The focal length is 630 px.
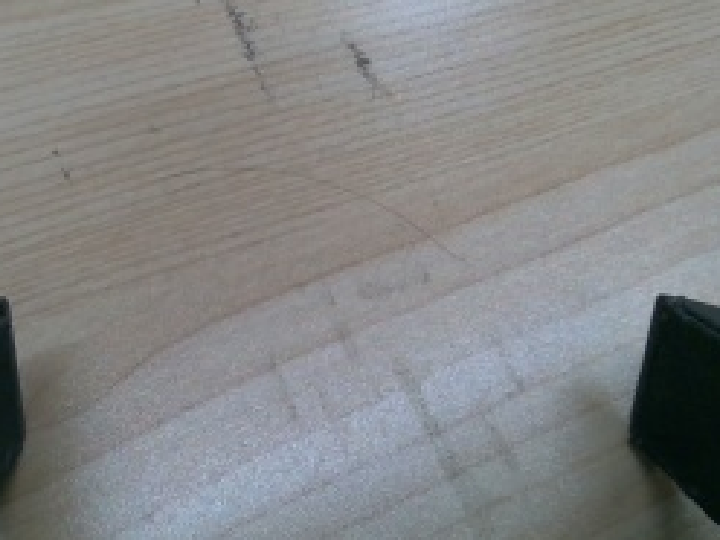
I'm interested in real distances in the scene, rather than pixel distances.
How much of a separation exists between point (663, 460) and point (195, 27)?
0.378ft

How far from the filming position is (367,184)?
11.7 centimetres

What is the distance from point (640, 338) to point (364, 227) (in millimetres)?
48

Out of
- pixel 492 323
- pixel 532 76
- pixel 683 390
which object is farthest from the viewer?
pixel 532 76

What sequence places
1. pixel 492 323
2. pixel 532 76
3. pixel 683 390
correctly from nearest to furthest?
pixel 683 390
pixel 492 323
pixel 532 76

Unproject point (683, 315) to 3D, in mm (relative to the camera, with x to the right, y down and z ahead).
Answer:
(39, 6, 84)

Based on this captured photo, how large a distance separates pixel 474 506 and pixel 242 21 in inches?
4.10

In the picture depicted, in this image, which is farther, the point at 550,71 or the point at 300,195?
the point at 550,71

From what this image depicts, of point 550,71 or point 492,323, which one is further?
point 550,71

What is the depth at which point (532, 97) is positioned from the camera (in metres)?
0.132

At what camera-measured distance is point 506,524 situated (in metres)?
0.093

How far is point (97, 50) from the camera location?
0.408ft

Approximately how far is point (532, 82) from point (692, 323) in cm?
6.8

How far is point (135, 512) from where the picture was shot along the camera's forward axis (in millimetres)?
85

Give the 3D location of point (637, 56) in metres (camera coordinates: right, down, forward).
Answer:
(0.056, -0.044, 0.141)

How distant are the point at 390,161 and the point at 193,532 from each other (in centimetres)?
7.3

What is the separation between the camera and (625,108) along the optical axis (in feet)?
0.438

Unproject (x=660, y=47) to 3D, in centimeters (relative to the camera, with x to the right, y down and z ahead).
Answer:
(6.1, -4.6, 14.3)

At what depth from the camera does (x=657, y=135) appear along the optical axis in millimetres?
131

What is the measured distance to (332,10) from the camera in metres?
0.137

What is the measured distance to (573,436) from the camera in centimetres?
10.0

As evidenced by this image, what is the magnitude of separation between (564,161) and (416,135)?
0.091 feet

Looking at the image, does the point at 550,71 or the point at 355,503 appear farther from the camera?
the point at 550,71
